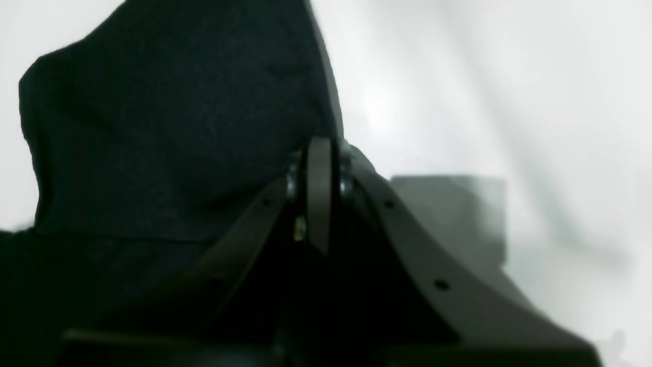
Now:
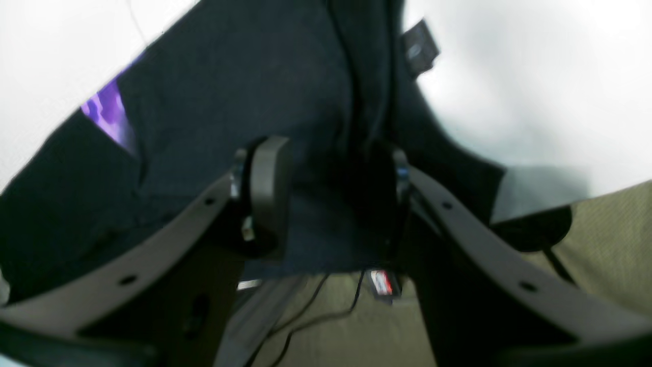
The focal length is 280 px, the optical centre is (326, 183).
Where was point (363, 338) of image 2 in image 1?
out of view
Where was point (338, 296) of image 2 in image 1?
out of view
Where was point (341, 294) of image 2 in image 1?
out of view
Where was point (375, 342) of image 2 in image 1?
out of view
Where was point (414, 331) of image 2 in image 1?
out of view
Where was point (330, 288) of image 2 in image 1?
out of view
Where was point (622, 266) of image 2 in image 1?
out of view
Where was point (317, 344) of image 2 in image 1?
out of view
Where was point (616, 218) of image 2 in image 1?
out of view
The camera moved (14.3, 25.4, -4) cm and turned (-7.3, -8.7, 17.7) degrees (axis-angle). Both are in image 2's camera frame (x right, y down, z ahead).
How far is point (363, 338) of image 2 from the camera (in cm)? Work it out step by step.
Same point in image 1: out of view, so can't triangulate
Estimated depth ~ 111.5 cm
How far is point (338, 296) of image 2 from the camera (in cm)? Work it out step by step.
Same point in image 1: out of view, so can't triangulate
Estimated depth ~ 110.2 cm
